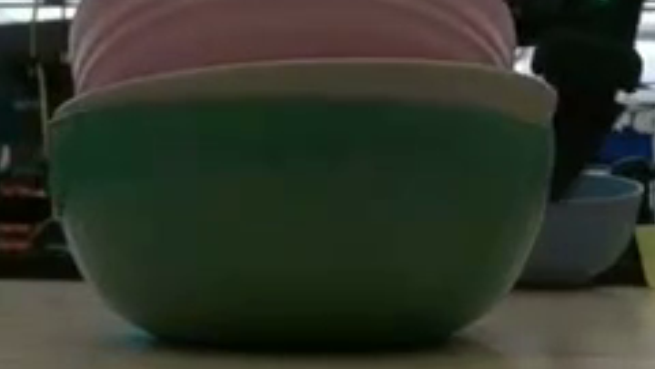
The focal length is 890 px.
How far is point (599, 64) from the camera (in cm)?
49.8
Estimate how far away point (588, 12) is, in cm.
56.2
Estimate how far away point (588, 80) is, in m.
0.499
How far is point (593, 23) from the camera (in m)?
0.561
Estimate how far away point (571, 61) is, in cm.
50.1
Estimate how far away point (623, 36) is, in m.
0.565
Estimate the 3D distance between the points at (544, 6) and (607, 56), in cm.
8.7
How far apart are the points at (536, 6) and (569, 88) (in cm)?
6.3
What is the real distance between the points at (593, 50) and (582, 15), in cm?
7.2
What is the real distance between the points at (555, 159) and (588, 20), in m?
0.090
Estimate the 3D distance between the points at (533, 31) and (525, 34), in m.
0.006
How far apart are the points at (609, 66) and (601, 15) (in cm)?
7.5
